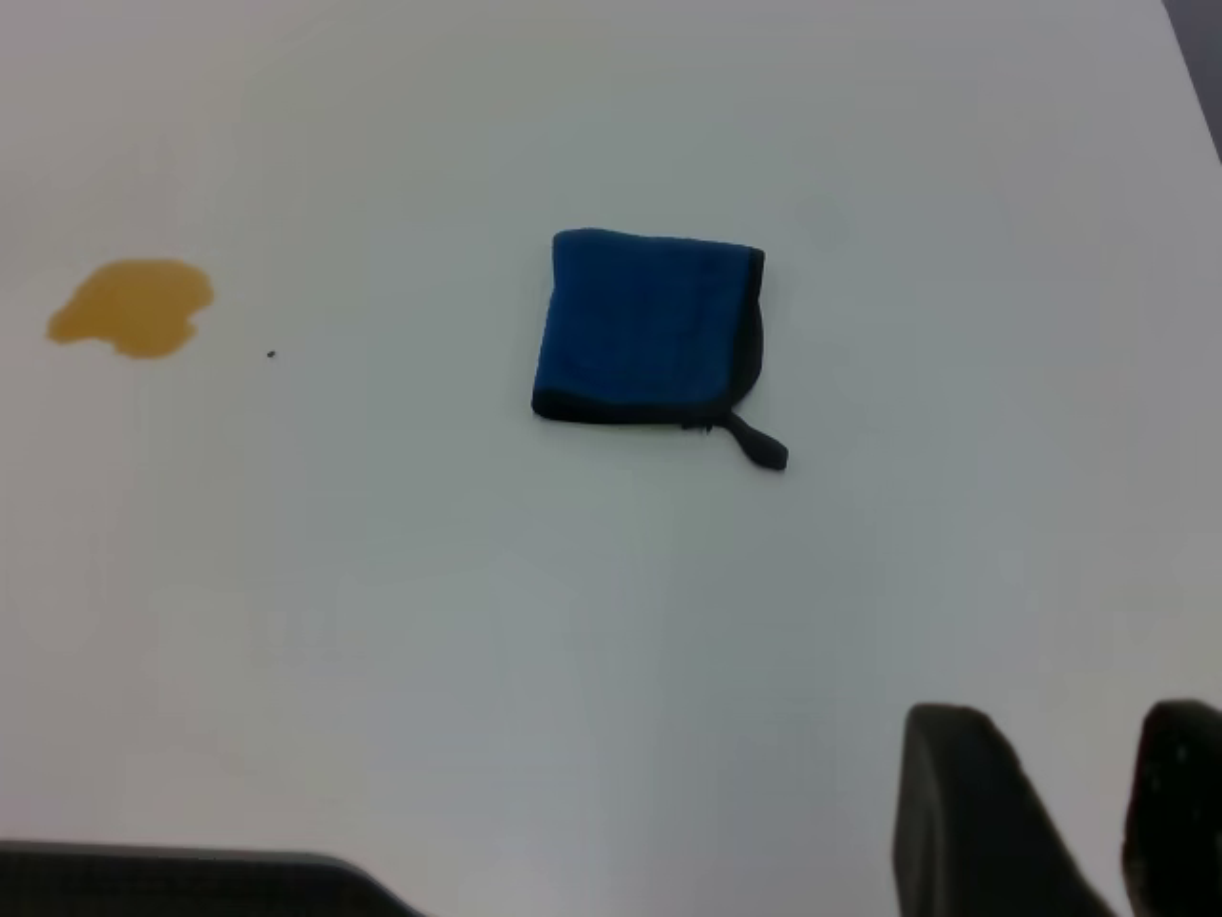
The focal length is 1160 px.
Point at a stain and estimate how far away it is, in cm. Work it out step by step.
Position in the image: (138, 306)
Edge pixels: (60, 309), (199, 309)
Span in the image = 199 - 60 = 139 px
Real span ≈ 7.0 cm
Distance from the camera = focal length * real span / span in the image = 1160 * 7.0 / 139 = 58.4 cm
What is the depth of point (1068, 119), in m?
0.677
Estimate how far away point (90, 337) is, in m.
0.589
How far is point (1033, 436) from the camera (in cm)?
56.1
